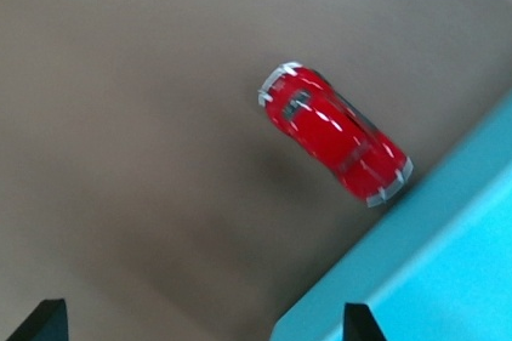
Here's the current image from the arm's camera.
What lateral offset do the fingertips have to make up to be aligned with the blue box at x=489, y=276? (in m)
Should be 0.197 meters right.
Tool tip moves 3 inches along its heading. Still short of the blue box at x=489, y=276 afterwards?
Yes
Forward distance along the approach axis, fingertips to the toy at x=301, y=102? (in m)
The toy at x=301, y=102 is 0.155 meters ahead.
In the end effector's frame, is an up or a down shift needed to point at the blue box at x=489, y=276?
It's down.
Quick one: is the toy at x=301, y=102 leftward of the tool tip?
No
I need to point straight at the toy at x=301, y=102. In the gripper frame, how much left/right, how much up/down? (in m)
Move 0.052 meters right and 0.069 meters up.
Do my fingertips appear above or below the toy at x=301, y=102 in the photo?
In the photo, the fingertips are below the toy at x=301, y=102.
